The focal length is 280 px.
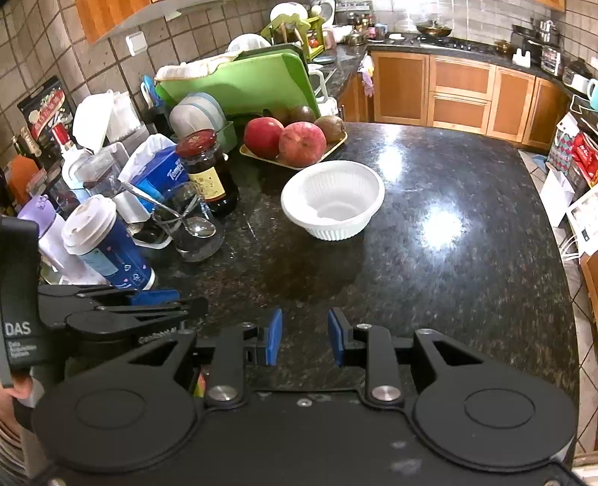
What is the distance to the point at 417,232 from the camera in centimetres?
36.2

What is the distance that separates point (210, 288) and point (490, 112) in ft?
8.833

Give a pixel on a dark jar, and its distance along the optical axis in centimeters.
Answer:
(207, 168), 38.0 centimeters

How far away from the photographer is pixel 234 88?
570mm

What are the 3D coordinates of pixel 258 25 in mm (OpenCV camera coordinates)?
(-318, -1451, 1382)

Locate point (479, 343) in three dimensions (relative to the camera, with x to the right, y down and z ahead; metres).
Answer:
(0.188, 0.105, 0.250)

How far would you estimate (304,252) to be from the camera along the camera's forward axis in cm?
37.2

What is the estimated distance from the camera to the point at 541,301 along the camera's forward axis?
0.257 m

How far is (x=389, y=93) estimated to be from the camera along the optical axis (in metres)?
2.154

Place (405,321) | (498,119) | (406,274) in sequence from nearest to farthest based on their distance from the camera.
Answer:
(405,321)
(406,274)
(498,119)

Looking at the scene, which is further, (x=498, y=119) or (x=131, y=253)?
(x=498, y=119)

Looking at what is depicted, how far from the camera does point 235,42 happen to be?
0.989 m

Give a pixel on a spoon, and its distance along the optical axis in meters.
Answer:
[188, 225], 0.375 meters

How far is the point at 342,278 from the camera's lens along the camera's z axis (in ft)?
1.102

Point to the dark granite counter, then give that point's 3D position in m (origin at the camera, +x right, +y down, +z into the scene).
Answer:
(448, 269), at (0.177, 0.027, 0.317)

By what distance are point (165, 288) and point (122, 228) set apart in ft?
0.358

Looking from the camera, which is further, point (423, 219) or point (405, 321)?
point (423, 219)

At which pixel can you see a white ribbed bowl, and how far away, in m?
(332, 197), 0.404 m

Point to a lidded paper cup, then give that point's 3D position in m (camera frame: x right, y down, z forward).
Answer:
(104,243), at (-0.250, -0.005, 0.280)

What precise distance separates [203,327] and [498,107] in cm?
274.7

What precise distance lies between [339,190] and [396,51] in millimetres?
2213

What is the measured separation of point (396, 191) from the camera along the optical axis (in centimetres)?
41.8
